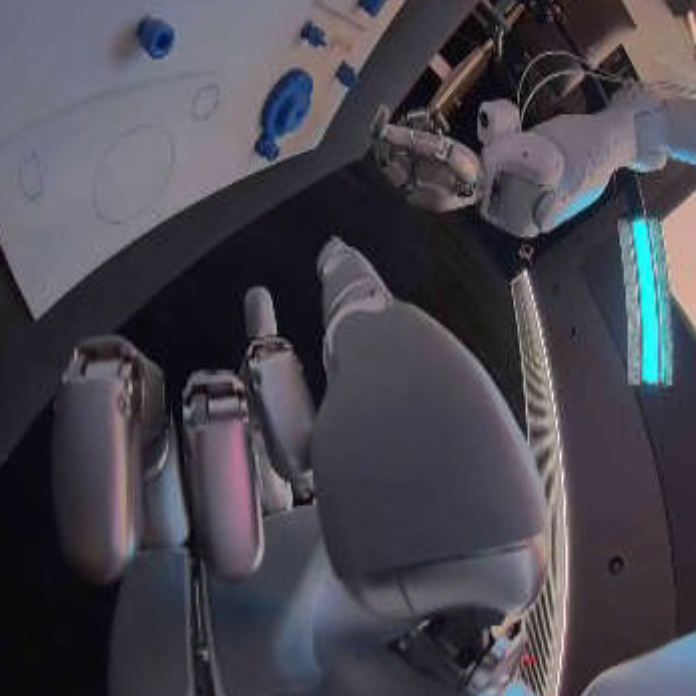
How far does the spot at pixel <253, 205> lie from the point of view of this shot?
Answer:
35.9 centimetres
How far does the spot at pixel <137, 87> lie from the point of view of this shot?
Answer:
8.7 centimetres
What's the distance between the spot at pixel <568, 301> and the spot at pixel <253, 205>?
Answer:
256.2 centimetres
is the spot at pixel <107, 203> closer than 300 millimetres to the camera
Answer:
yes
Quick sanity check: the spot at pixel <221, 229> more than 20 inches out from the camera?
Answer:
no
